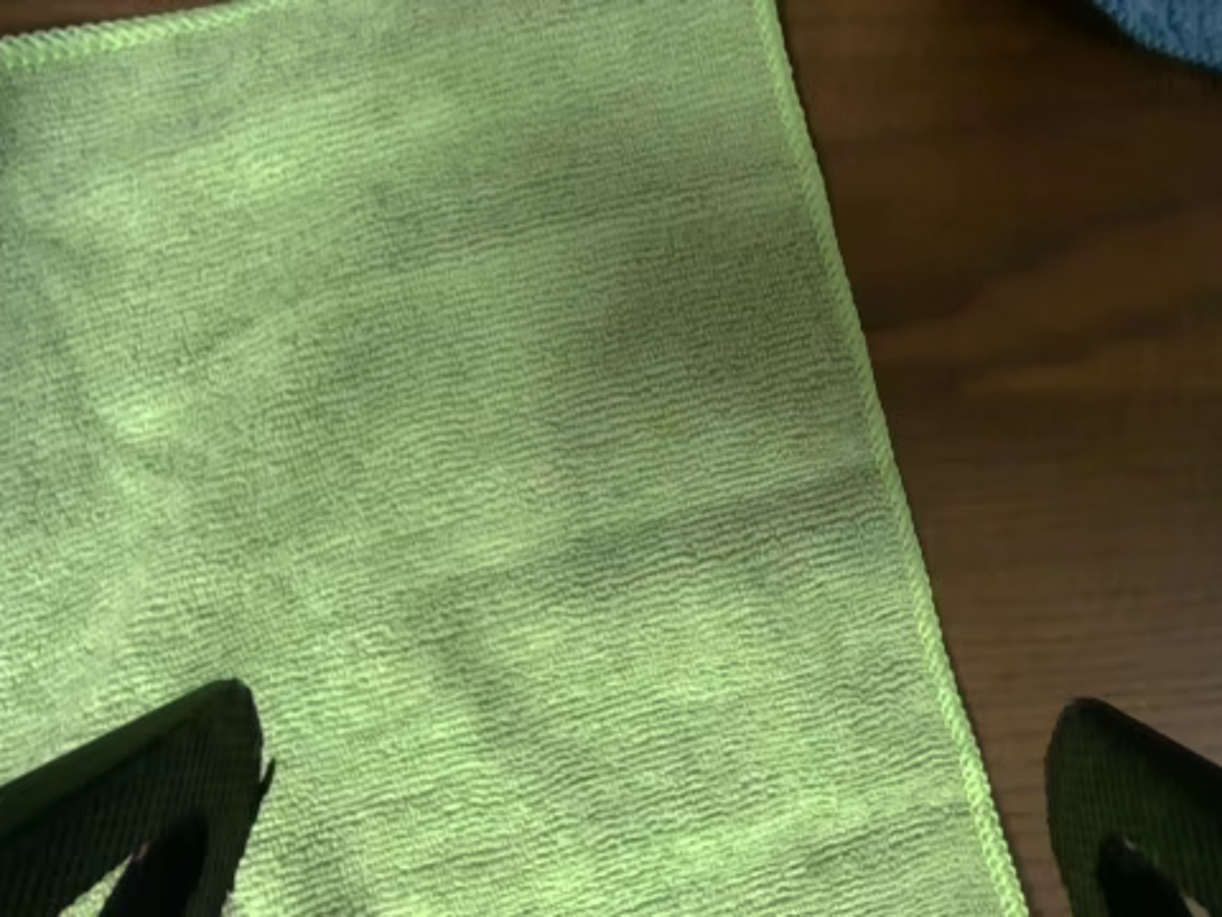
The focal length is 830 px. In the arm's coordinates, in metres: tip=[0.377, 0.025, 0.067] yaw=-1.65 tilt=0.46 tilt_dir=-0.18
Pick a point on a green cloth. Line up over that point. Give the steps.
Green cloth: pixel (360, 403)
Where the gripper would land: (631, 635)
Gap right in the picture ≈ -0.055 m
Gap up in the picture ≈ 0.048 m
Picture right, in the arm's axes = (cos(yaw), sin(yaw)) = (cos(-1.65), sin(-1.65)) = (-0.079, -0.997)
Picture up, in the arm's axes = (-sin(yaw), cos(yaw)) = (0.997, -0.079)
Move = gap right × picture right + gap up × picture up = -0.055 × (-0.079, -0.997) + 0.048 × (0.997, -0.079) = (0.052, 0.051) m
Target = tip + move = (0.377, 0.025) + (0.052, 0.051) = (0.429, 0.076) m
Distance to move = √(0.052² + 0.051²) = 0.073 m
Lined up before moving (within 0.02 m)? 0.073 ≥ 0.02, so no
